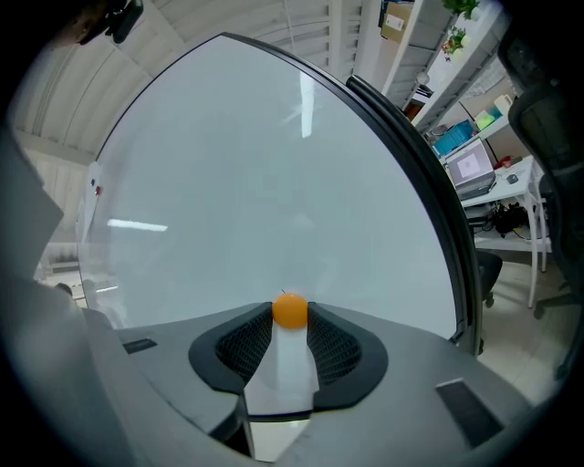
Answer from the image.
Prompt: Work out how far the point seen at (291, 311) is from the camera's viewpoint. [centimeters] No need to be exact.
Response: As far as I can tell, the point seen at (291, 311) is 11cm from the camera.

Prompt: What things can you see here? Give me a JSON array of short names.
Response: ["gripper with black fingers", "round orange object", "white board", "laptop", "white desk", "office chair", "shelves", "cardboard box", "green plant", "ceiling"]

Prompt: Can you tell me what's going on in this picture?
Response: A fisheye view shows a gripper with black textured fingers around a small orange ball-like object, in front of a large glossy white board in a room with desks and shelves.

Prompt: Quick one: depth of the whiteboard seen at (255, 202)? [centimeters] No need to be exact.
Response: From the lens, the whiteboard seen at (255, 202) is about 12cm away.

Prompt: the spot at pixel (302, 312) further than 7cm from cam
(yes/no)
Response: yes

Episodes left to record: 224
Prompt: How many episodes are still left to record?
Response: 224 episodes

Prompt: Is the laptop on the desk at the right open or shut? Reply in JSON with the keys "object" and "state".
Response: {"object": "laptop", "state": "open"}

